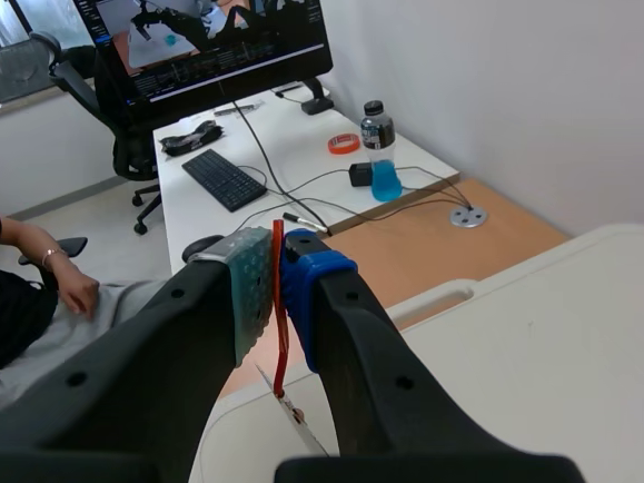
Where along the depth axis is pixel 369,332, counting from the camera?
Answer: 3.0 inches
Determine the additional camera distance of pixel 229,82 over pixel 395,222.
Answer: 12.2 inches
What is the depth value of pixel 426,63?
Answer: 39.4 inches
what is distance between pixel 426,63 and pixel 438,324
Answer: 30.0 inches
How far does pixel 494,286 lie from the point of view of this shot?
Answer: 17.9 inches
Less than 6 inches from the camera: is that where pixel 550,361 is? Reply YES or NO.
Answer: NO
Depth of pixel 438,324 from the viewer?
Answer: 17.0 inches
